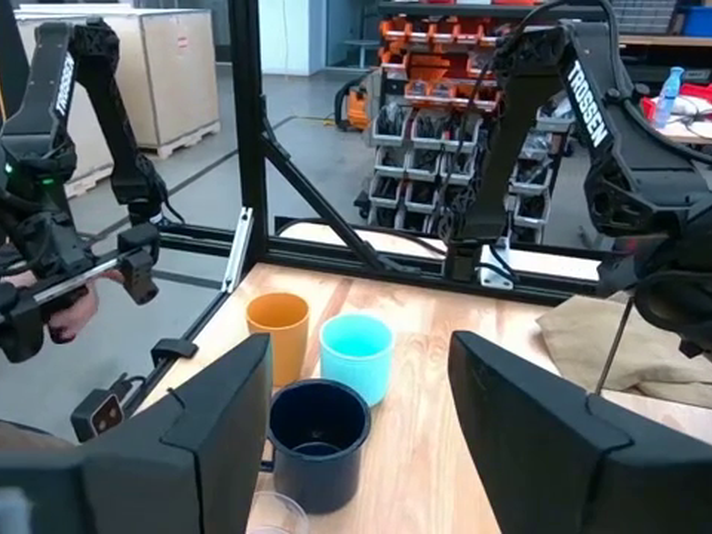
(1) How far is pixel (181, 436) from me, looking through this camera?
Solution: around 0.2 ft
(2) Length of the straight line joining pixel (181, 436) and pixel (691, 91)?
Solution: around 9.2 ft
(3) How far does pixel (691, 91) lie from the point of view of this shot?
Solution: around 7.5 ft
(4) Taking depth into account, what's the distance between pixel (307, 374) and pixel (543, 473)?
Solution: around 1.9 ft
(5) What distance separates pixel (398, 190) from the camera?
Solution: around 8.1 ft
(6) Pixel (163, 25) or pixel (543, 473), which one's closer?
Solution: pixel (543, 473)
